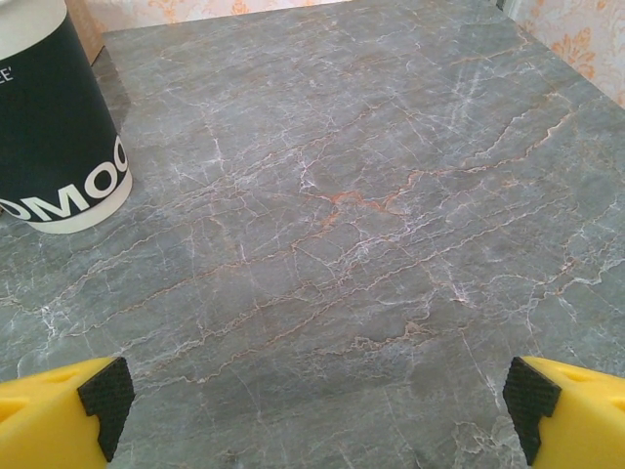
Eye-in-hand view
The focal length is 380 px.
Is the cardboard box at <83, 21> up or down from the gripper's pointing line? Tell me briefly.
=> You'd move up.
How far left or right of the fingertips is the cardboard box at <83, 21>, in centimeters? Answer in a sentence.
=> The left/right displacement of the cardboard box at <83, 21> relative to the tool tip is 18.7cm left.
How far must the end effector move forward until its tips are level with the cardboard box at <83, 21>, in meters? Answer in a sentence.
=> The forward offset of the cardboard box at <83, 21> from the gripper's fingertips along the tool axis is 0.277m.
